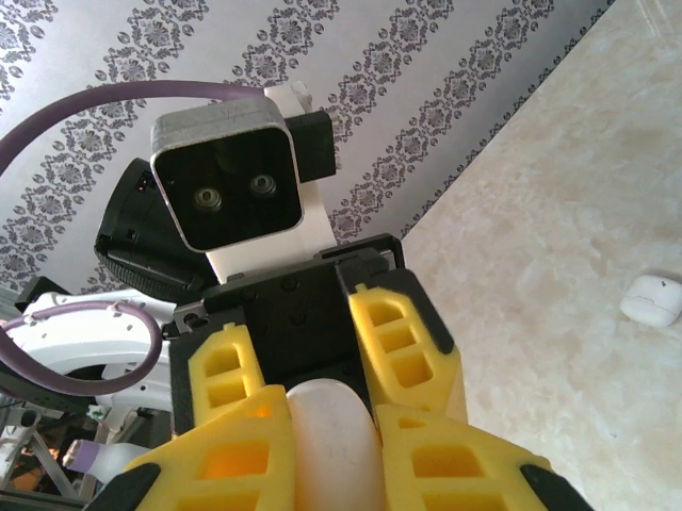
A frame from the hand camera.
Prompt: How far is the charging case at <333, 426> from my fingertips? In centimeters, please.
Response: about 1.6 cm

